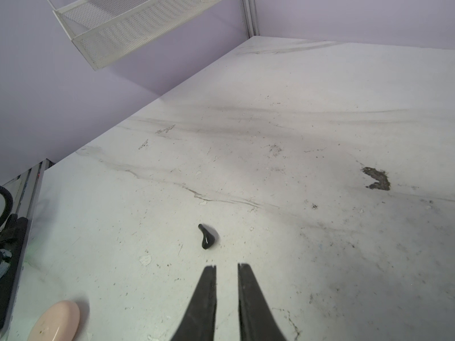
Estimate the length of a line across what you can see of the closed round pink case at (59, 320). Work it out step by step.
Actual span ~ 4.4 cm
Opposite edges: (37, 320), (80, 320)
Span in the image = 80 - 37 = 43 px
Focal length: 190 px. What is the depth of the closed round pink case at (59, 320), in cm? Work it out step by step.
Depth = focal length * actual span / span in the image = 190 * 4.4 / 43 = 19.4 cm
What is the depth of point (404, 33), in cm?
35.5
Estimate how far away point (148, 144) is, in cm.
40.3
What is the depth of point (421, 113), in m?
0.243
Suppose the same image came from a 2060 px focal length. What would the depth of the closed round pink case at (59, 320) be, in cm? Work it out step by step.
Depth = focal length * actual span / span in the image = 2060 * 4.4 / 43 = 210.8 cm
